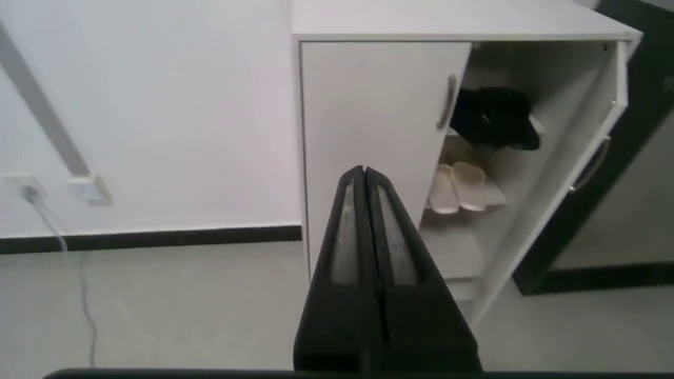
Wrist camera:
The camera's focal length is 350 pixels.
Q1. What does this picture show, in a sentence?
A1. A black gripper is in front of a white cabinet with one door open in a plain, pale room.

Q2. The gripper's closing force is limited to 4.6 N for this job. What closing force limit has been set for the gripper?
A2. The closing force limit is 4.6 N.

Q3. From where this photo was taken, how far away is the point @ (158,305), in millimetres?
A3. About 943 mm

Q4. How far off is the surface at (632,25) from whoever took this picture, in millimetres?
A4. About 636 mm

Q5. checking depth order, the surface at (270,165) or the surface at (540,192) nearer the camera?
A5. The surface at (540,192)

Q6. am i right that the surface at (131,38) is further from camera than the surface at (440,225)
A6. No

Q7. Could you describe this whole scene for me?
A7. A white cabinet stands against a pale wall with a dark baseboard, and its right door is open to show shelves holding a dark cap and a pair of light-coloured shoes. On the left, a cable runs down from a wall outlet to the light grey floor. The black gripper reaches into the view from the bottom.

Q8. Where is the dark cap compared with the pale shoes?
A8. On the shelf above them

